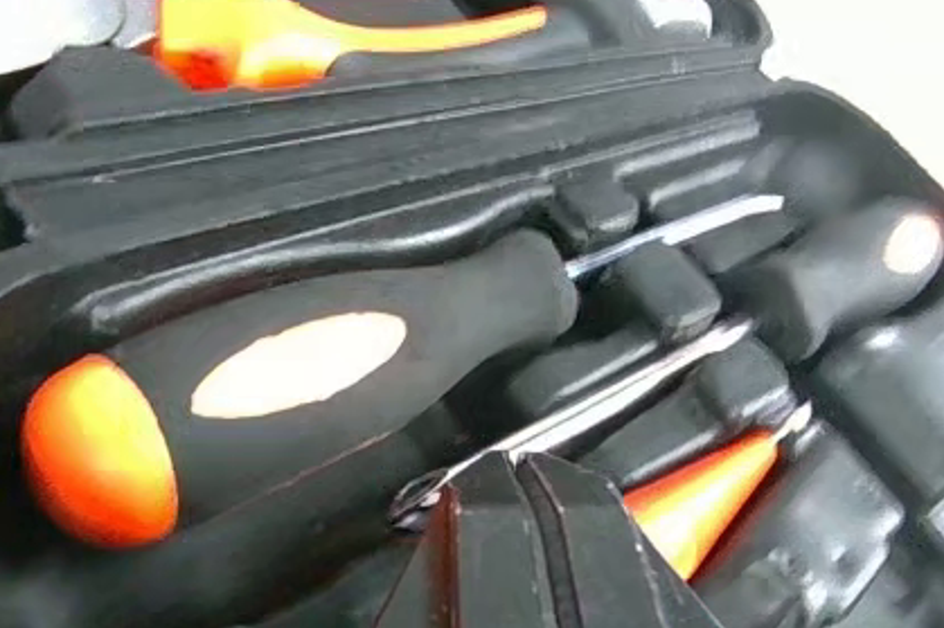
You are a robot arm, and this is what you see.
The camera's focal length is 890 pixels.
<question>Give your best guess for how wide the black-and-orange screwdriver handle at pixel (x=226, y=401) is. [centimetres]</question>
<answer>2.2cm</answer>
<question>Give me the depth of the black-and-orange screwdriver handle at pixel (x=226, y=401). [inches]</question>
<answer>4.0in</answer>
